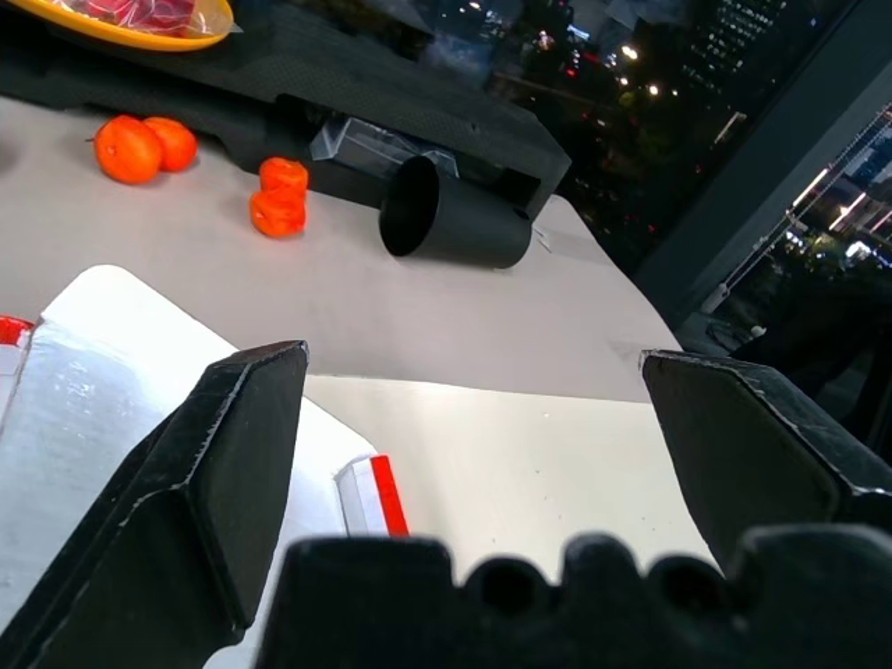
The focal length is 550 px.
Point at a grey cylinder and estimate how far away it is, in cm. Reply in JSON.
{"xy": [441, 216], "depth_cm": 37.7}
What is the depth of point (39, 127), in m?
0.335
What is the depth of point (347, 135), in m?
0.394
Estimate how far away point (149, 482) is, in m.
0.058
